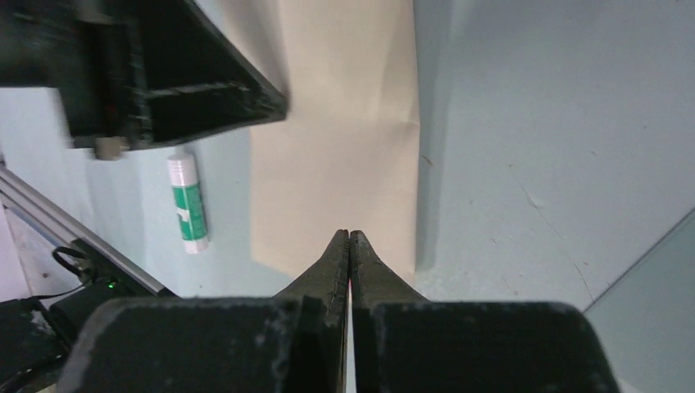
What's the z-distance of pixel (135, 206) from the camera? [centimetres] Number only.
34.8

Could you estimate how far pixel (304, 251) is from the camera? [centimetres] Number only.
25.2

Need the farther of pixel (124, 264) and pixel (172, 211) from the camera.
pixel (124, 264)

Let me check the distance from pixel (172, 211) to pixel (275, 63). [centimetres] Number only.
18.4

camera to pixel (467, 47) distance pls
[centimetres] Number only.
15.7

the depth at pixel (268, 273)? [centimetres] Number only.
28.0

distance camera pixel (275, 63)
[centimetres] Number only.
21.0

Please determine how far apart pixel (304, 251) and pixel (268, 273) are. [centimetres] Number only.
4.8

